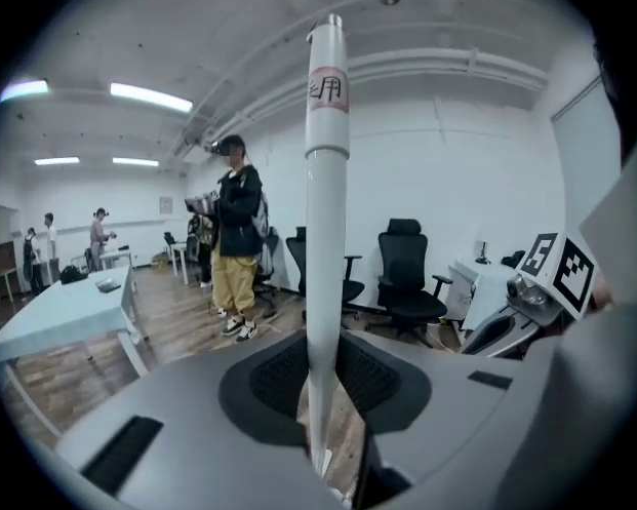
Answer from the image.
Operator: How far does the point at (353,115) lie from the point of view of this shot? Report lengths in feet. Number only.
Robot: 5.0
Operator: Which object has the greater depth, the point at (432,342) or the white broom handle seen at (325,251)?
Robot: point at (432,342)
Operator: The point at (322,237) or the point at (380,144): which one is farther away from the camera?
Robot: point at (380,144)
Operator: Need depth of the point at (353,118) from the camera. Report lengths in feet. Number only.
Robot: 5.0
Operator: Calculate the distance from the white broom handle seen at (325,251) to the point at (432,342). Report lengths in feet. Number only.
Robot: 5.8
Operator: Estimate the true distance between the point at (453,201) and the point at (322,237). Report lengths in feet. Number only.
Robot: 6.1
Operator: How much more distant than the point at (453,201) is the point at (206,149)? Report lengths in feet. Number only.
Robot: 4.3
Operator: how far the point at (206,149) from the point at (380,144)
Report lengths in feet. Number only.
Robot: 11.3
